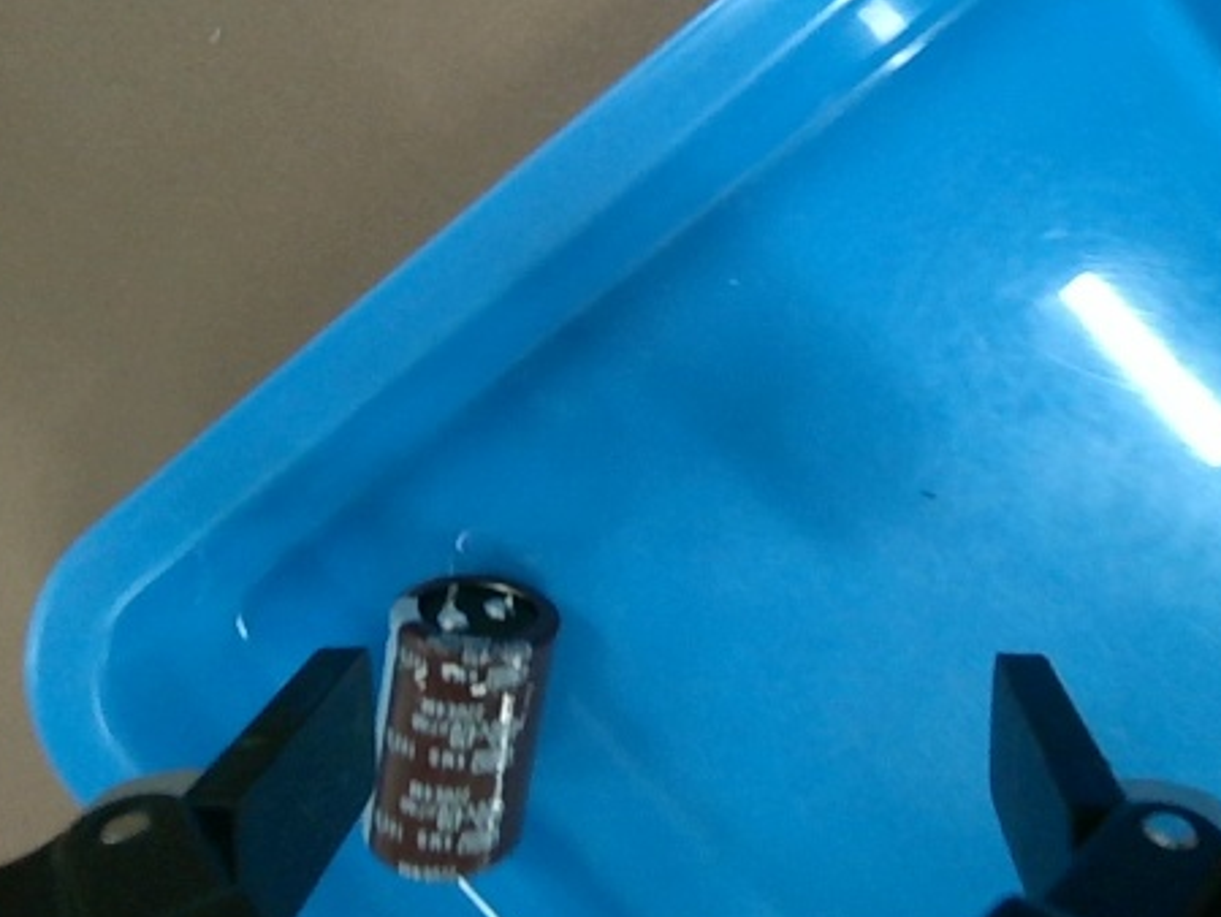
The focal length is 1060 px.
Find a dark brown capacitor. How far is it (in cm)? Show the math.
Pixel: (459, 728)
Opposite edges: (428, 879), (482, 575)
Apparent size = √((482 − 428)² + (879 − 575)²) = 309 px
Actual size ≈ 5.3 cm
Depth = focal length × actual size ÷ apparent size = 1060 × 5.3 ÷ 309 = 18.2 cm
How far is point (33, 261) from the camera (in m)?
0.203
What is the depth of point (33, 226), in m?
0.202
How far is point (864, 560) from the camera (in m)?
0.202
